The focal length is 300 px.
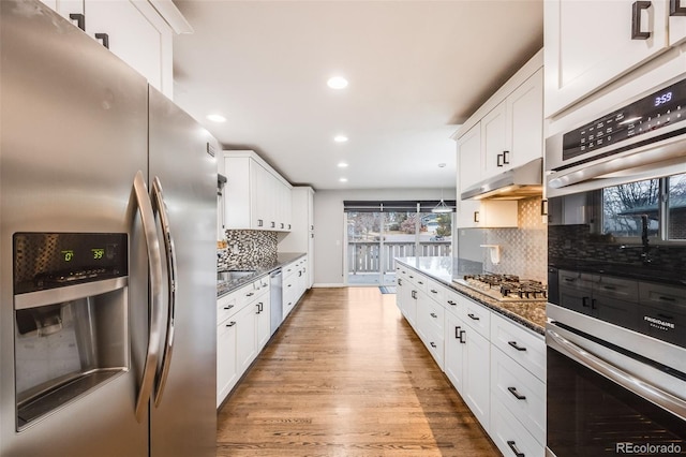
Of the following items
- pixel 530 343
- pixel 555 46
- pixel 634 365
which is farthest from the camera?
pixel 530 343

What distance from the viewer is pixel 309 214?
6.63 m

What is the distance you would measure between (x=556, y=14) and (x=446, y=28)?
0.68m

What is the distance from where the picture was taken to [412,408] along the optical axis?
226 centimetres

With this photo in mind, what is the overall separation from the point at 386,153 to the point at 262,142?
1.67 metres

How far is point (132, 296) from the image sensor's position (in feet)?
2.80

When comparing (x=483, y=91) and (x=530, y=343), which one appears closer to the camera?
(x=530, y=343)

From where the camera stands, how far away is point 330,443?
6.19 feet

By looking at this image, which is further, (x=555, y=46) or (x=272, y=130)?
(x=272, y=130)

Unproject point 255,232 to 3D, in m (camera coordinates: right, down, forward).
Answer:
(-1.47, 0.06, 5.08)

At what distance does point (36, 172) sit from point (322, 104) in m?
2.20

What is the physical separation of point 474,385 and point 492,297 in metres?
0.64

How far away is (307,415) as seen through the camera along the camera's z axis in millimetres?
2164

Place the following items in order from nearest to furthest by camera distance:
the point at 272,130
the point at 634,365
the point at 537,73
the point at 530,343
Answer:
the point at 634,365 < the point at 530,343 < the point at 537,73 < the point at 272,130

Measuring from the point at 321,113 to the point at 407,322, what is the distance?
10.5ft

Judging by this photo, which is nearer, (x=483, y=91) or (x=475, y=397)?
(x=475, y=397)

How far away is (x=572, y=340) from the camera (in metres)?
0.96

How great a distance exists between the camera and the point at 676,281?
25.7 inches

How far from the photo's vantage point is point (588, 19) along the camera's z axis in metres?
0.91

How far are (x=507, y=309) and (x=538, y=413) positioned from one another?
465 millimetres

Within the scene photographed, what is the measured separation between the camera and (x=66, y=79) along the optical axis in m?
0.67

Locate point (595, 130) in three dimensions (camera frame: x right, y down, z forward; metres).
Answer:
(0.73, -0.28, 0.87)

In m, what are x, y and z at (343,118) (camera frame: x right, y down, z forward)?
(0.01, -1.05, 2.86)
